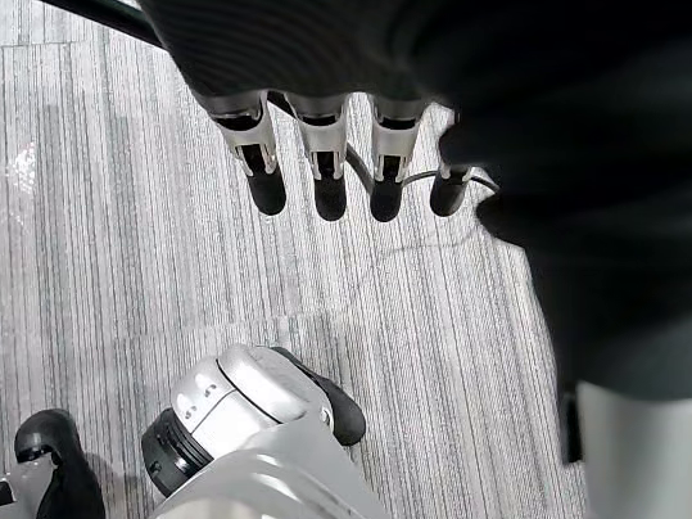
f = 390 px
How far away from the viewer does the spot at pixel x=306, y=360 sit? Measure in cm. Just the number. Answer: 55.2
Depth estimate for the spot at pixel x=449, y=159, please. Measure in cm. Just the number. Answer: 6.8
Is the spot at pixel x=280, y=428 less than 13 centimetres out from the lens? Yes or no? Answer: No.
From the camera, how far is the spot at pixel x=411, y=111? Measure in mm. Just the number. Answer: 111
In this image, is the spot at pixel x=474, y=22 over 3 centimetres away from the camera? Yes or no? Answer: Yes.
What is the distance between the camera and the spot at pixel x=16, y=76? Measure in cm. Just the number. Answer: 57.5
